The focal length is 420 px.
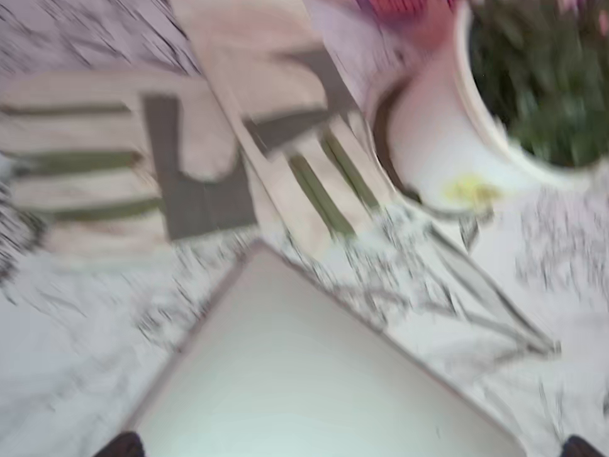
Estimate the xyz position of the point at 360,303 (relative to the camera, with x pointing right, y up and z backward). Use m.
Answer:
(0.050, -0.060, -0.365)

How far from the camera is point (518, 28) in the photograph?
0.299 metres

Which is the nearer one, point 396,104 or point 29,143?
point 29,143

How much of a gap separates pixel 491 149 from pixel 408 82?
0.624 feet

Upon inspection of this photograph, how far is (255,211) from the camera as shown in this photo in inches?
13.96

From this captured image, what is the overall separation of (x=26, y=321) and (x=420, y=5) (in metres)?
0.437

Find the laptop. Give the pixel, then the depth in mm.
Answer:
(292, 436), 322 mm

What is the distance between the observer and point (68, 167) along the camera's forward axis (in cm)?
32.0

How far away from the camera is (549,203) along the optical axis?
0.470 meters

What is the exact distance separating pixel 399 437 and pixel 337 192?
0.196 metres

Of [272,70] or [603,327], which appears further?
[603,327]

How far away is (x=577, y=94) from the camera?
0.895 feet

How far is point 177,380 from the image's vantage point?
31.2 cm

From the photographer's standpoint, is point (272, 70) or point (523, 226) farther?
point (523, 226)

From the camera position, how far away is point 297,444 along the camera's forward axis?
321 mm

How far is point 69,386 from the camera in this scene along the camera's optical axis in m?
0.296

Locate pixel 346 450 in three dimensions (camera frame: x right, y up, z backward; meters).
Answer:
(0.035, -0.160, -0.330)

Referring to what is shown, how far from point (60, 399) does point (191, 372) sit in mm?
78
